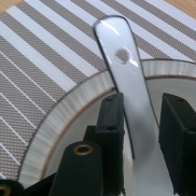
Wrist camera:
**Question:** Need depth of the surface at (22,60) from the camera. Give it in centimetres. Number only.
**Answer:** 21.5

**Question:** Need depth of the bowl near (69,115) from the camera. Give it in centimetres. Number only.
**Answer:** 13.8

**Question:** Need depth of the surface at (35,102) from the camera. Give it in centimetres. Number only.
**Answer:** 19.4

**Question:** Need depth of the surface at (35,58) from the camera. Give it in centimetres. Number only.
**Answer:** 21.6

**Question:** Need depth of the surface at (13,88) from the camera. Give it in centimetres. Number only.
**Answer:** 20.1

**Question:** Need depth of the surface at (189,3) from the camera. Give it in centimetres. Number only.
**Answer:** 24.8

